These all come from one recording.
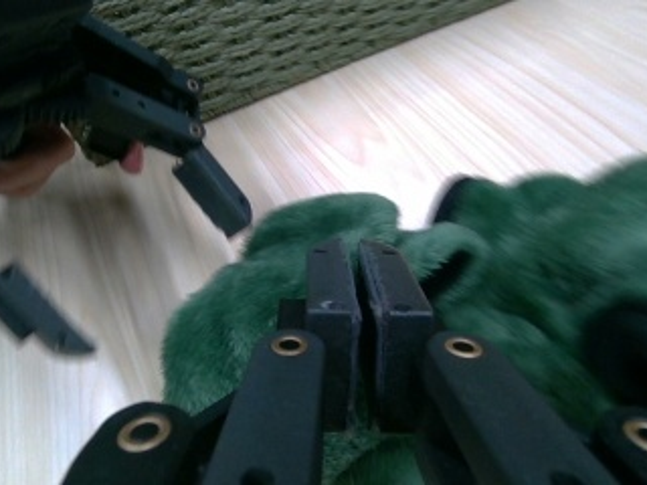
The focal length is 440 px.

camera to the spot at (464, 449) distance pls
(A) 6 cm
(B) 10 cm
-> A
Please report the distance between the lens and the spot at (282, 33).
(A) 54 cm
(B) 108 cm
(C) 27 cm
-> C
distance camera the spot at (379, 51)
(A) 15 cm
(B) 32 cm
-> B
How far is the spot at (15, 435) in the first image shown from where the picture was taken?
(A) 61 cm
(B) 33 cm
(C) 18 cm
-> C
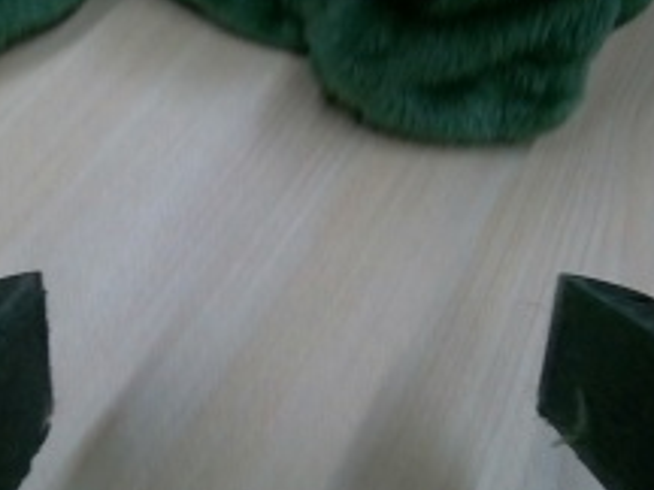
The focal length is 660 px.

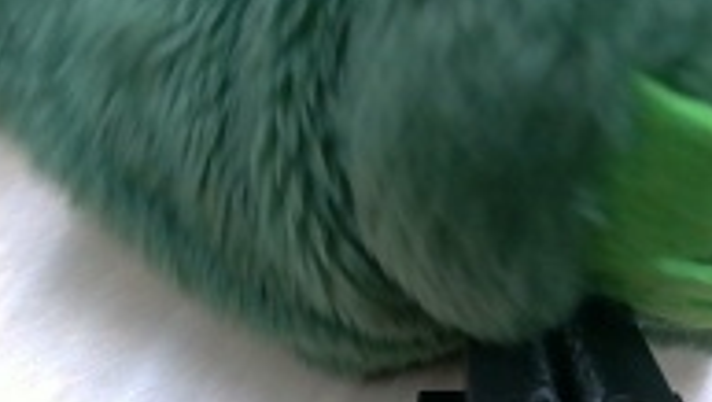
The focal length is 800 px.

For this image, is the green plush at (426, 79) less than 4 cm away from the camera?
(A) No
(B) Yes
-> A
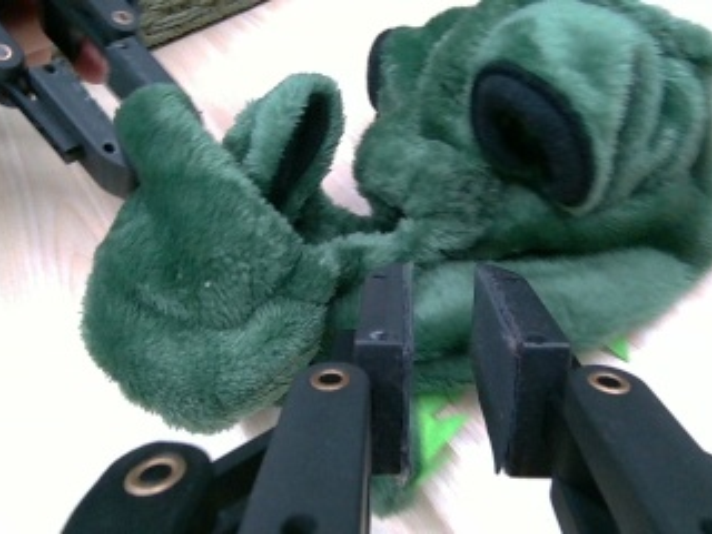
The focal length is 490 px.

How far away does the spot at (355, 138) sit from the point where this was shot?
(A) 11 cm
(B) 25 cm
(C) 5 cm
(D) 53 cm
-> B
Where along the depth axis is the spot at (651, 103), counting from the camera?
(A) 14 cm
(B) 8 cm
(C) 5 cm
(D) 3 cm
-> A
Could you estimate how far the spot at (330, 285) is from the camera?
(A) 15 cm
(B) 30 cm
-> A
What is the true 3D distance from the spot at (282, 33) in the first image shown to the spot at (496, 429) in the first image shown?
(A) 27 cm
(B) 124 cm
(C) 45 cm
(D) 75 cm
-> A
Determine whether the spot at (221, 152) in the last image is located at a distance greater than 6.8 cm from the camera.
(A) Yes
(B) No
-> A
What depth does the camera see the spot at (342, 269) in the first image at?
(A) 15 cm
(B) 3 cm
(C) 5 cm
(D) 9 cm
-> D
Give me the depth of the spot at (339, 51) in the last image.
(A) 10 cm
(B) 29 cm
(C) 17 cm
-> B
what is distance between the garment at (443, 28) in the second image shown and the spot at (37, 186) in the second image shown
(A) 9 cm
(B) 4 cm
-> A
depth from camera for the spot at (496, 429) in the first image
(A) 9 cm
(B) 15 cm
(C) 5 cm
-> C
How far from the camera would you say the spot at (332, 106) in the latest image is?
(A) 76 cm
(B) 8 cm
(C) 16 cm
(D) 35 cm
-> C
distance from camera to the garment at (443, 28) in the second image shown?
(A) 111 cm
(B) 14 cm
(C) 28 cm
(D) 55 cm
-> B
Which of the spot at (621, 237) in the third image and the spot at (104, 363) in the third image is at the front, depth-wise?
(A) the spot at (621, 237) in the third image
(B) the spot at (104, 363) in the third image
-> A
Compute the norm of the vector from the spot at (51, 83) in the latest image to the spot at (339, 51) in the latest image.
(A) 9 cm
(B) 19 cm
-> B
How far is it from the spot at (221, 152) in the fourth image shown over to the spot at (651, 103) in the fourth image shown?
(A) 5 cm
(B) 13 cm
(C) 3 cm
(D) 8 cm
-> B
